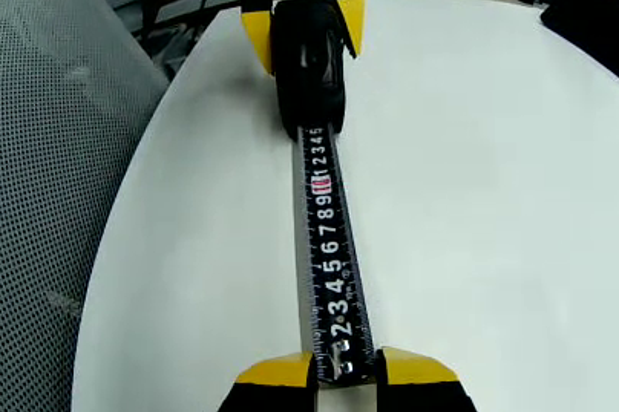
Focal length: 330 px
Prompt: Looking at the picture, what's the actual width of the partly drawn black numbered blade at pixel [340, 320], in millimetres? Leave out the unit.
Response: 21

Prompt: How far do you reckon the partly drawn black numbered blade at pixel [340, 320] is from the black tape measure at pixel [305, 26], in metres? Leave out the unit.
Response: 0.162

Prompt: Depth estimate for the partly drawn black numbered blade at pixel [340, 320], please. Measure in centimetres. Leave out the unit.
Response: 12.6

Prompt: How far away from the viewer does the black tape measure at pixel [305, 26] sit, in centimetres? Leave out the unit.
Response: 17.6

